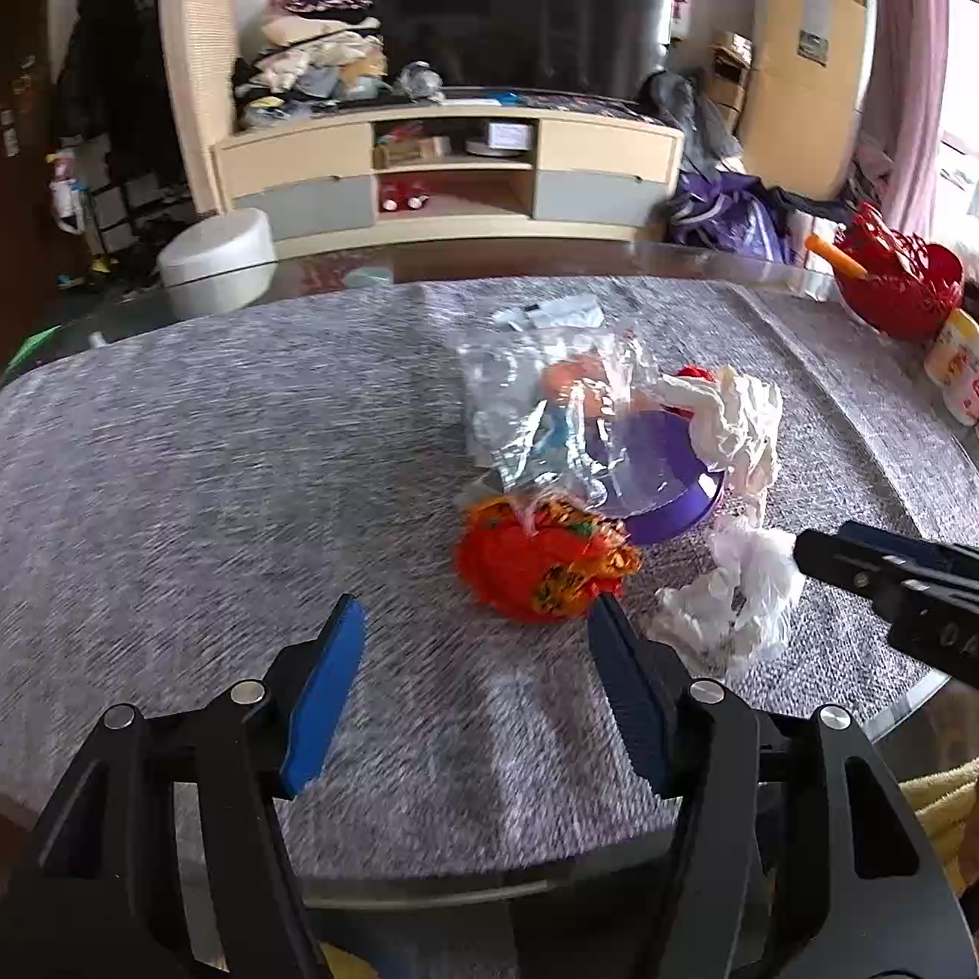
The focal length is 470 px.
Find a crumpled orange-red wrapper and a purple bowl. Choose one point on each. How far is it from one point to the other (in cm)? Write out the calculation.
Crumpled orange-red wrapper: pixel (543, 562), depth ≈ 17.2 cm
Purple bowl: pixel (659, 482), depth ≈ 18.4 cm
Difference across the image ≈ 5.9 cm
Depth difference = 18.4 - 17.2 = 1.2 cm
Straight-line distance = sqrt(difference across the image^2 + depth difference^2) = sqrt(5.9^2 + 1.2^2) = 6.0 cm
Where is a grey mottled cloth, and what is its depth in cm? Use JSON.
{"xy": [176, 490], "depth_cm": 22.6}
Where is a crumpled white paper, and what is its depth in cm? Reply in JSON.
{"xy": [735, 421], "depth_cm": 17.4}
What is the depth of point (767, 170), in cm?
123.4
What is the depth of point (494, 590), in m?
0.18
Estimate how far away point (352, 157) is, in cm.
110.0
